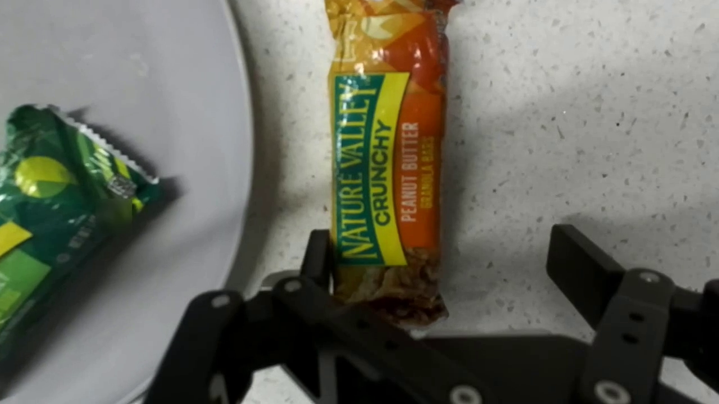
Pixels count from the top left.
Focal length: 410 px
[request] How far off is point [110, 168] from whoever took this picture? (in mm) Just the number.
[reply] 148
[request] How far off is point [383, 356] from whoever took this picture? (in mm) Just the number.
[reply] 79
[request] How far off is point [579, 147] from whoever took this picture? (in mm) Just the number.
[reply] 167
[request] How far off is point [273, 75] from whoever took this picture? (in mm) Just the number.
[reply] 156
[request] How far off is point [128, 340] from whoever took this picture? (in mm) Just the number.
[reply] 168
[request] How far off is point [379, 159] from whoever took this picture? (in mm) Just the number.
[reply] 140
